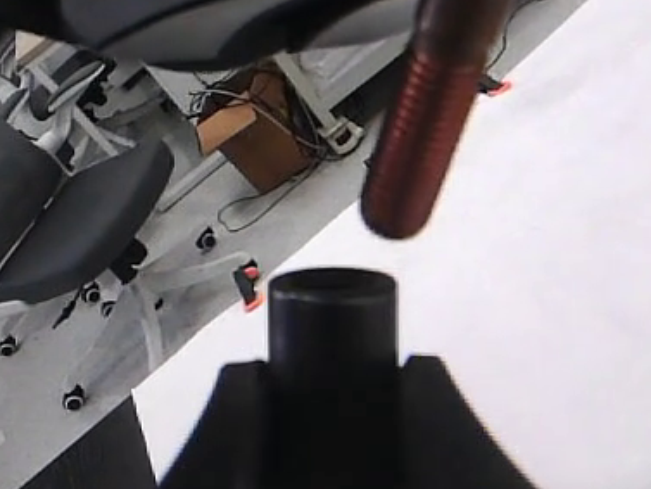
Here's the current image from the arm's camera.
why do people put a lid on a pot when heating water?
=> a lid traps the heat and steam, so the water boils faster.
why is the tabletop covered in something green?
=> it isn't green, the tabletop surface is white.
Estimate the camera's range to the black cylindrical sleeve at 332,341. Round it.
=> Relative to the camera, the black cylindrical sleeve at 332,341 sits at a depth of 0.1 m.
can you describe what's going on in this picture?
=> a black cylinder is held up close at the bottom of the view, with a dark reddish ridged rod hanging above it over a white tabletop. past the table edge there's a grey floor with office chairs on casters, a cardboard box and some loose cables.
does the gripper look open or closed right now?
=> it looks closed around the black cylinder at the bottom of the view.
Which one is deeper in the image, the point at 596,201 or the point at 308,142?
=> Comparing the point at 308,142 with the point at 596,201, the object at greater depth is the point at 308,142.
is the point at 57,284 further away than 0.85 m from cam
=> Yes
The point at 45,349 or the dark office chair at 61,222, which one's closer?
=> Of the dark office chair at 61,222 and the point at 45,349, nearest the camera position is the dark office chair at 61,222.
